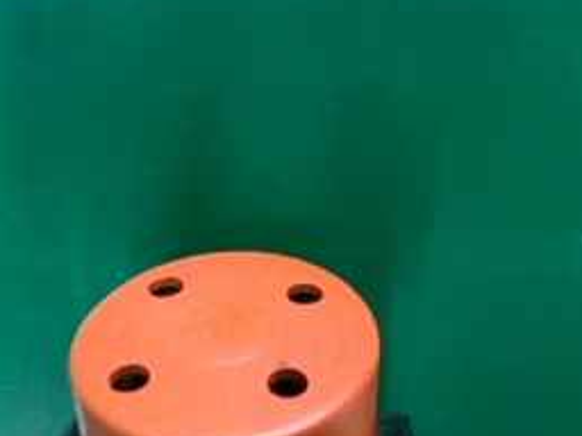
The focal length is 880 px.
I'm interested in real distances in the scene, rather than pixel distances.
what is distance between point (144, 244) and point (442, 412)
The distance is about 3.0 in.

What's the depth of point (144, 244) in this frame?
Its depth is about 7.2 in.

Estimate depth: point (387, 378).
7.7 in.

From the camera, how far is point (405, 46)?
Maybe 7.0 in.

please estimate depth for point (328, 35)
It's roughly 6.9 in from the lens.

dist point (387, 378) to point (146, 160)?
It's about 2.8 in.

Distance from point (328, 35) to point (130, 235)?
About 2.3 in apart.

